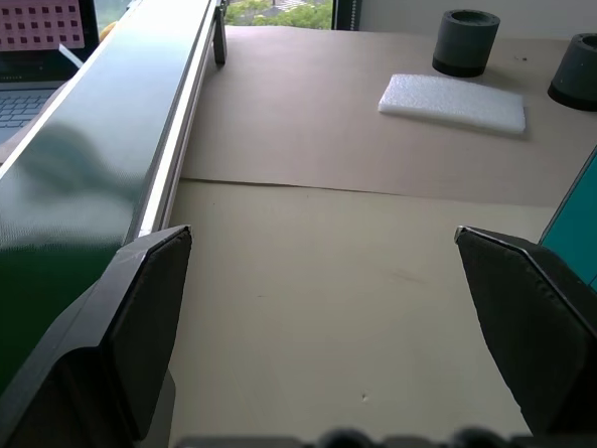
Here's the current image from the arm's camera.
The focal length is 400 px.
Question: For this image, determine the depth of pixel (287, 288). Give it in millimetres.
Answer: About 243 mm.

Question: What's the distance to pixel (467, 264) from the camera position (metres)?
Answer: Depth: 0.102 m.

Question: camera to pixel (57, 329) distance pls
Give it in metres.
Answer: Pixel (57, 329) sits about 0.061 m away.

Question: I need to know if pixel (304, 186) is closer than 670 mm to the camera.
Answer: Yes.

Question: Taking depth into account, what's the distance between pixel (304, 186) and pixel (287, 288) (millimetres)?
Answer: Just about 106 mm.

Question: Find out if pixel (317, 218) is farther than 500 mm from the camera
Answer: No.

